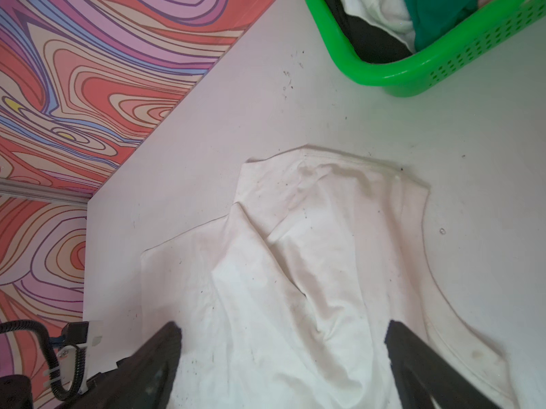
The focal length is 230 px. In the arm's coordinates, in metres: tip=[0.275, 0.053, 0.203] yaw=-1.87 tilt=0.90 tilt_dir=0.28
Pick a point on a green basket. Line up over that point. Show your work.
Green basket: pixel (463, 60)
Going straight down, the gripper lands at: (376, 291)
Gap right in the picture ≈ 0.104 m
Gap up in the picture ≈ 0.201 m
Picture right, in the arm's axes = (cos(yaw), sin(yaw)) = (cos(-1.87), sin(-1.87)) = (-0.295, -0.956)
Picture up, in the arm's axes = (-sin(yaw), cos(yaw)) = (0.956, -0.295)
Move = gap right · picture right + gap up · picture up = 0.104 · (-0.295, -0.956) + 0.201 · (0.956, -0.295) = (0.161, -0.159) m
Target = tip + move = (0.275, 0.053) + (0.161, -0.159) = (0.436, -0.106) m
Length of the move = √(0.161² + (-0.159)²) = 0.226 m
Already lined up (within 0.02 m)? 0.226 ≥ 0.02, so no
